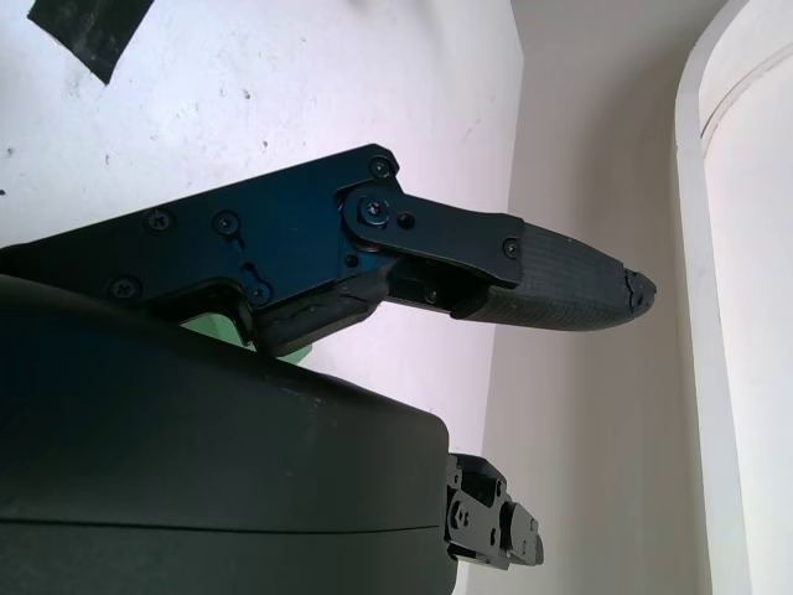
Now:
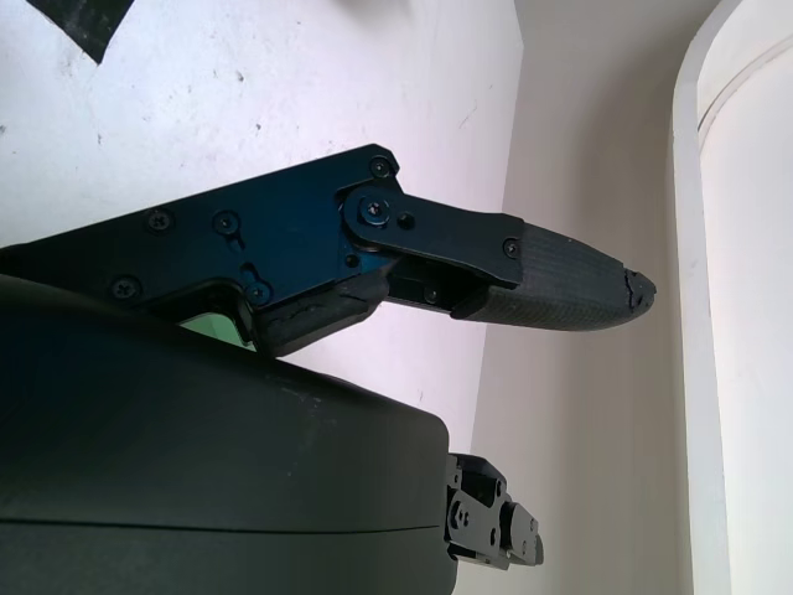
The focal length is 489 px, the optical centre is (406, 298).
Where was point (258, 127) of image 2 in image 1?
[265, 144]
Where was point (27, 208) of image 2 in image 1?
[35, 230]
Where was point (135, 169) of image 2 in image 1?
[143, 188]
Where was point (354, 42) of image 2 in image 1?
[358, 58]
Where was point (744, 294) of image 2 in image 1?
[752, 302]
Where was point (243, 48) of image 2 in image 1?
[249, 66]
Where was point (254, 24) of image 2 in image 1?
[259, 42]
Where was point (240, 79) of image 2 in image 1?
[247, 97]
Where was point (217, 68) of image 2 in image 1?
[223, 86]
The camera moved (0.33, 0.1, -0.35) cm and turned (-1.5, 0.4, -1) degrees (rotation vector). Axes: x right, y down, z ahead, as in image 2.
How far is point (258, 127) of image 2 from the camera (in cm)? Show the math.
Match in image 1: (265, 144)
Lens distortion: small
Without the rotation = (265, 144) rotated by (1.5, -0.4, 1) degrees = (263, 127)
Disparity in x = 263 - 258 = 5 px, too small to triangulate
Depth by eye: about 27.5 cm
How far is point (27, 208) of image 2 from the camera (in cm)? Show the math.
Match in image 1: (35, 230)
Lens distortion: small
Without the rotation = (35, 230) rotated by (1.5, -0.4, 1) degrees = (29, 210)
Disparity in x = 29 - 27 = 2 px, too small to triangulate
Depth by eye: about 16.8 cm
